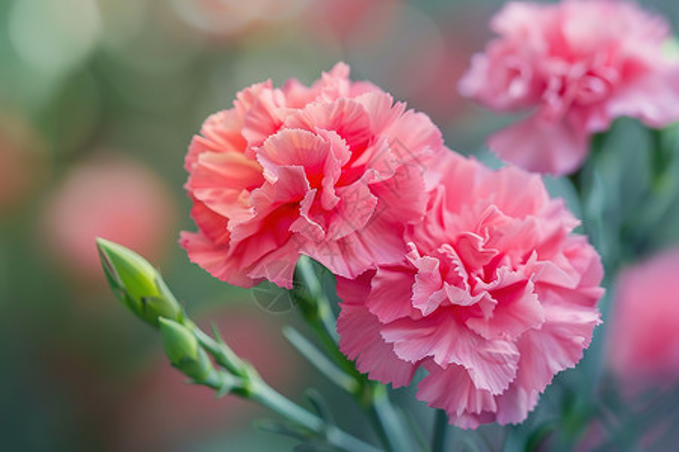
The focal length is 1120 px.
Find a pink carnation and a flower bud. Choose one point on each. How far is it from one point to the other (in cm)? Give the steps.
Pink carnation: pixel (477, 299), depth ≈ 24.0 cm
Flower bud: pixel (138, 284), depth ≈ 27.2 cm
Gap in the image plane ≈ 7.9 cm
Depth gap = 27.2 - 24.0 = 3.2 cm
Straight-line distance = √(gap in the image plane² + depth gap²) = √(7.9² + 3.2²) = 8.5 cm
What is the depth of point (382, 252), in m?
0.24
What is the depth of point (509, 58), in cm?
32.4
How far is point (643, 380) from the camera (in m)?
0.37
